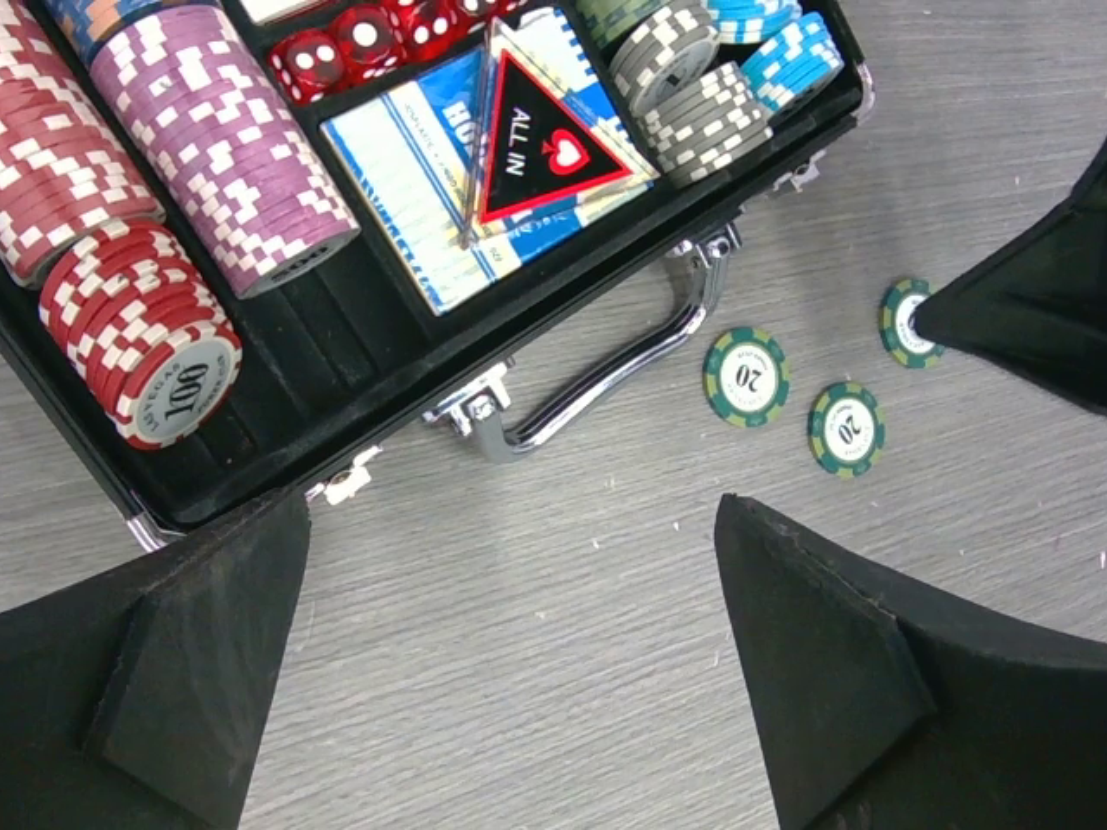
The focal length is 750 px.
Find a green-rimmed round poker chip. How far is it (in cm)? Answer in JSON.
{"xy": [749, 379], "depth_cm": 29.7}
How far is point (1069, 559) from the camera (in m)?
0.36
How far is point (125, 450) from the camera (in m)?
0.19
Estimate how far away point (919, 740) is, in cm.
7.4
